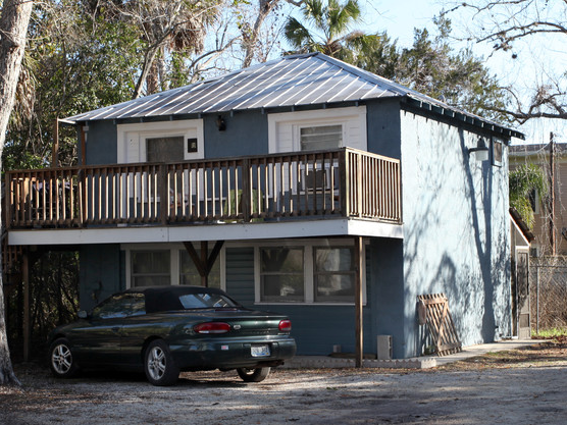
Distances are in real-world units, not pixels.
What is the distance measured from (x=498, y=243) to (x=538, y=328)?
298 centimetres

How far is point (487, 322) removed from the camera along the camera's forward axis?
2065 centimetres

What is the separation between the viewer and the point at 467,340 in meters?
19.4

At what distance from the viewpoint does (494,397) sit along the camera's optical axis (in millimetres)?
10969

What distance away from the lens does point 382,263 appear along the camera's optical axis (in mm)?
16698

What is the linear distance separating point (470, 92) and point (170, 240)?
22.7 metres

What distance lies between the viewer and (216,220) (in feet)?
50.8

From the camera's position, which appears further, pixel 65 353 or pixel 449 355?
pixel 449 355

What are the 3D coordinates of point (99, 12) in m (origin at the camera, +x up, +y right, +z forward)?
(5.82, -5.36, 25.86)

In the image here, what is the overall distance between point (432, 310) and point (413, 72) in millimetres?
18823

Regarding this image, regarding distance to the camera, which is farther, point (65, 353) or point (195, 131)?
point (195, 131)

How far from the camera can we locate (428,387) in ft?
40.2

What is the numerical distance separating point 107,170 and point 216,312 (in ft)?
15.7

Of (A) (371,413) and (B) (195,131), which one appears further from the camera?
(B) (195,131)

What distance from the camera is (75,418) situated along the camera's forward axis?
10.0 meters

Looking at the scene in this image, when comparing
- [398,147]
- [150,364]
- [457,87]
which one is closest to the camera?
[150,364]

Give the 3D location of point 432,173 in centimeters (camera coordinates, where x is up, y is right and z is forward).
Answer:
(79, 303, 1818)

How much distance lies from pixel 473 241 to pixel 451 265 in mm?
1499

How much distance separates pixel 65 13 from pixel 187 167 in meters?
3.70

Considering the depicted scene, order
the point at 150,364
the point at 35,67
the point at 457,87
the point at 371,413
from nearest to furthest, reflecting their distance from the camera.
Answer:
1. the point at 371,413
2. the point at 150,364
3. the point at 35,67
4. the point at 457,87

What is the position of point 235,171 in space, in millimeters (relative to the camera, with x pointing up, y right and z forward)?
(683, -811, 14924)

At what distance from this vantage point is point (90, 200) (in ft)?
54.5

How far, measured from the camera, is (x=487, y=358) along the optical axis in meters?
16.8
